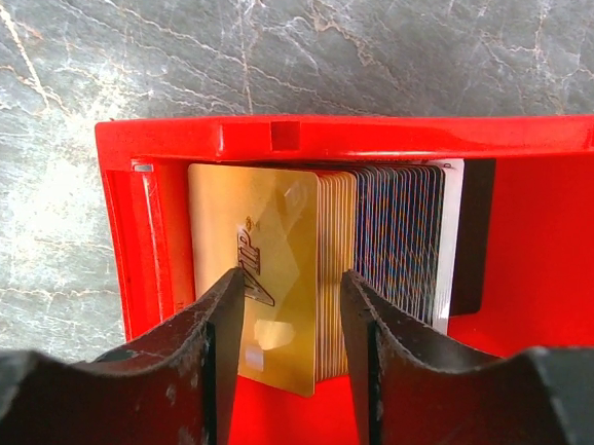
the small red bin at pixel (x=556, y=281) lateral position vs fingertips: 4.0 inches to the right
